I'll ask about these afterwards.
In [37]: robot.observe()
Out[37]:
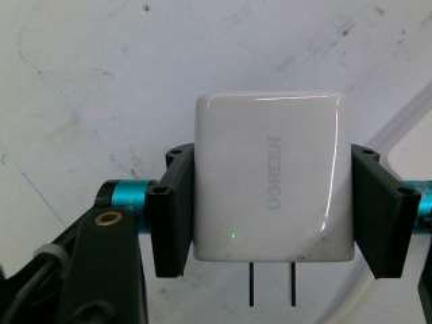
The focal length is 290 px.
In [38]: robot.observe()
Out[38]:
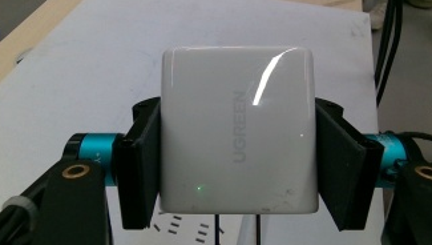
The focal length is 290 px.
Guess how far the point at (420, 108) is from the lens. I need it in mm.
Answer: About 1290 millimetres.
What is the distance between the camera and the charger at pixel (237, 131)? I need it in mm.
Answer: About 83 millimetres.
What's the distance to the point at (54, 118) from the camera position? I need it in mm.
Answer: About 358 millimetres.
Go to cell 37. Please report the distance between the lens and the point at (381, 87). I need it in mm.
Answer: About 194 millimetres.
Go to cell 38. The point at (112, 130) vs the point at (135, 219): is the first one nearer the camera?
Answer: No.
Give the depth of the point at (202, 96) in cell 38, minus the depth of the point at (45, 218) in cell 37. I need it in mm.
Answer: -123 millimetres.
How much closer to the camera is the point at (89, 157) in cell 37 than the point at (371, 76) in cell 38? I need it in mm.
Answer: 187 millimetres.
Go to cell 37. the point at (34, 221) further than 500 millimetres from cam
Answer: No.
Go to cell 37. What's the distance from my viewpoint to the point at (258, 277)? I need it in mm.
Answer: About 182 millimetres.
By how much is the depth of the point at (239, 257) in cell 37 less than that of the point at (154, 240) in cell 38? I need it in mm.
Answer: 156 millimetres.
